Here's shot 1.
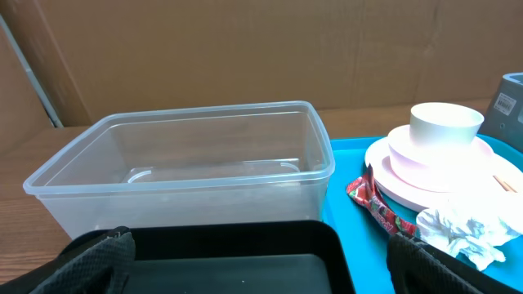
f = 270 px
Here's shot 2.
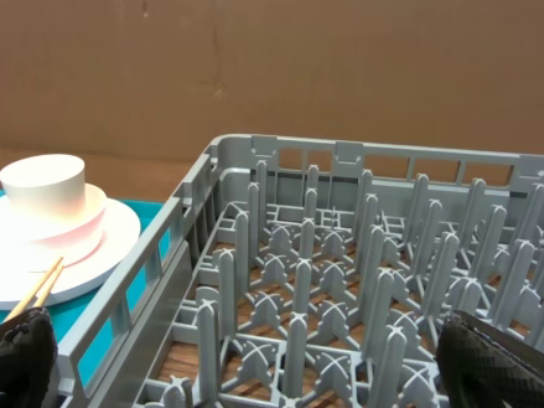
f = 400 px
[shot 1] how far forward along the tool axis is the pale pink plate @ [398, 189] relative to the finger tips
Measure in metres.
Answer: about 0.196 metres
